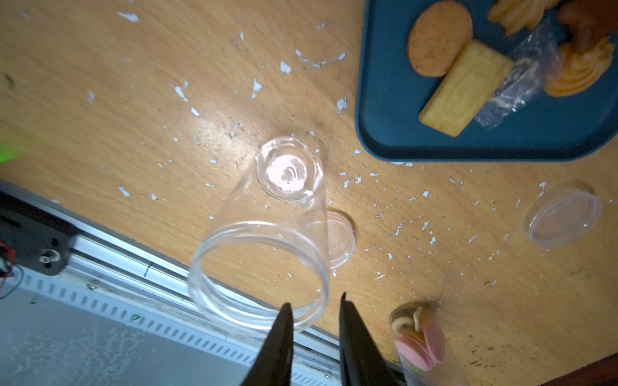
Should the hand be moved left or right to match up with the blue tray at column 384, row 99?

right

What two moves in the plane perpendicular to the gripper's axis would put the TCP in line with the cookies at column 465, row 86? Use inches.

4.3 in to the right / 3.2 in up

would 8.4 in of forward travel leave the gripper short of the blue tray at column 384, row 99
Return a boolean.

false

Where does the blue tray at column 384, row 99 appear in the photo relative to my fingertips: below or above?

above

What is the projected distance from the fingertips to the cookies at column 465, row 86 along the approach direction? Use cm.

10.9 cm

